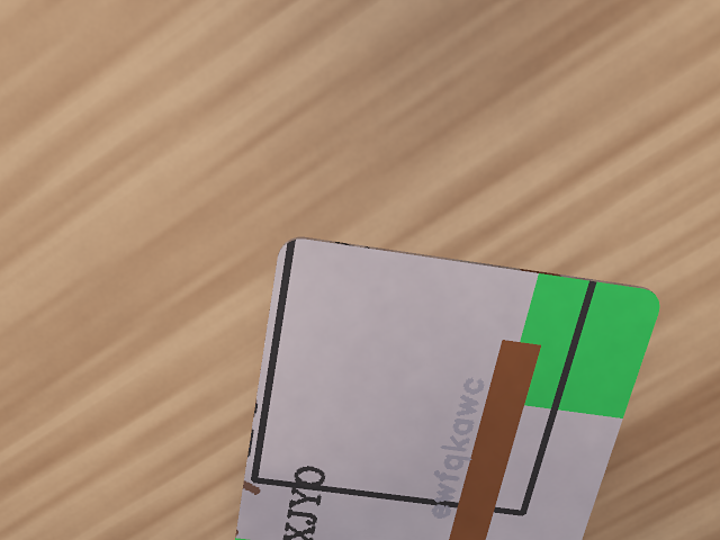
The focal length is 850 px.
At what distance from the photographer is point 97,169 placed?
0.110 meters

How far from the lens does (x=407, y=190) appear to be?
0.114 m

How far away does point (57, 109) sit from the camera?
0.107 m

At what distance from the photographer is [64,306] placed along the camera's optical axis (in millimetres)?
117

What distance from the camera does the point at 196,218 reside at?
11.3cm

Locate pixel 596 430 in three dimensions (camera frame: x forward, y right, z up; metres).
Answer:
(0.128, 0.035, -0.024)

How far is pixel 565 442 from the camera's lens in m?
0.129

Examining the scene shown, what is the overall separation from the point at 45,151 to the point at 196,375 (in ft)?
0.123

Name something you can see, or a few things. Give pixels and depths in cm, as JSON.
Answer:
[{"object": "card", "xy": [435, 397], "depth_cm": 12.5}]

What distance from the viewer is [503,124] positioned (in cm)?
11.1

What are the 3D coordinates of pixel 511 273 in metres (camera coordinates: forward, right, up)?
(0.118, 0.021, -0.001)

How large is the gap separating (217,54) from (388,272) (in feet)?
0.120

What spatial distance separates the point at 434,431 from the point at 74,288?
0.056 metres

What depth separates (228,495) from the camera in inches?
5.14
